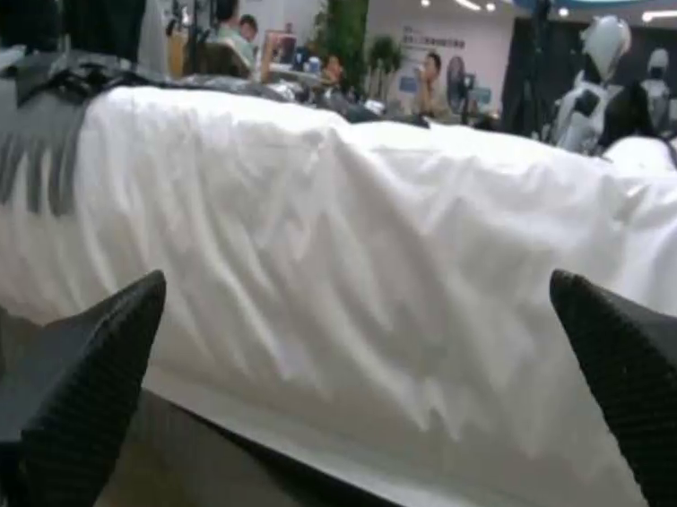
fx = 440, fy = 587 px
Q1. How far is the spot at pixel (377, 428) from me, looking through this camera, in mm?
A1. The camera is 403 mm from the spot at pixel (377, 428).

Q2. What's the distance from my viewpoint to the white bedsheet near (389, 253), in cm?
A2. 39.8 cm.

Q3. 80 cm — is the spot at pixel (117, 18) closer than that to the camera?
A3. no

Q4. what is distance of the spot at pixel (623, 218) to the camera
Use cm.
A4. The camera is 32.8 cm from the spot at pixel (623, 218).

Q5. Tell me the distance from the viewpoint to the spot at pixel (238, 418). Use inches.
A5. It's roughly 19.3 in from the lens.

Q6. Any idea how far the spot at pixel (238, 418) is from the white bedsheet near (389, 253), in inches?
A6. Looks like 9.2 in.

